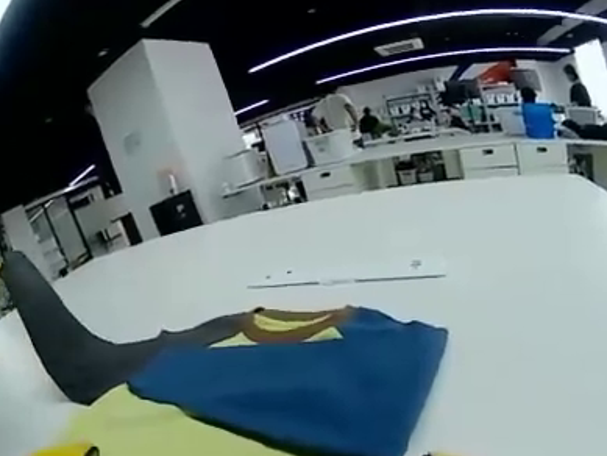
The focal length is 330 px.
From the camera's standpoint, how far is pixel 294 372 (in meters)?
0.264

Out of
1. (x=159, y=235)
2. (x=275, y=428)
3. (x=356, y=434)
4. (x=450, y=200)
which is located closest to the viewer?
(x=356, y=434)

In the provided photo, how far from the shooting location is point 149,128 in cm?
270.0

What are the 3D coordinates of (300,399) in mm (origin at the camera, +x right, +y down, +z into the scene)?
(0, 129, 227)

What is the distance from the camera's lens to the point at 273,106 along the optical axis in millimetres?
6440

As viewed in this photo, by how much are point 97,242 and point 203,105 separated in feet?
12.447

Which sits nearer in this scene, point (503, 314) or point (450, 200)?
point (503, 314)

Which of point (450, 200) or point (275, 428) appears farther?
point (450, 200)

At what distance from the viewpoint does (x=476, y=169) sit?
1946mm

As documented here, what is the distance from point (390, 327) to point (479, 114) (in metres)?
5.662

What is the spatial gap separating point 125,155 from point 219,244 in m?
2.647

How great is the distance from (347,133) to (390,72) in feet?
16.299

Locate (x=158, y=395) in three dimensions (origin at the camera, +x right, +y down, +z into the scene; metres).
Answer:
(-0.139, 0.159, 0.264)

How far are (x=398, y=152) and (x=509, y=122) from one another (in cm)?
102.3

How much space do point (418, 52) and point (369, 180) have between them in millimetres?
4742

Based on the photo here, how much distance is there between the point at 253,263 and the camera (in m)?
0.621

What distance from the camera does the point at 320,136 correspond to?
233.9 centimetres

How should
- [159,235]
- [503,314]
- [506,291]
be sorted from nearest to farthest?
[503,314], [506,291], [159,235]

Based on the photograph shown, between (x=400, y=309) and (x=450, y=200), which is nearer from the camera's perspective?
(x=400, y=309)

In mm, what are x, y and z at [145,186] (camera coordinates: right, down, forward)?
(-1485, -454, 2911)

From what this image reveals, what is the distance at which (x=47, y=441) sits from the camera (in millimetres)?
219

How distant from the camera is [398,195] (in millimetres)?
862

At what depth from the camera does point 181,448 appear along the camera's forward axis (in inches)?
7.76
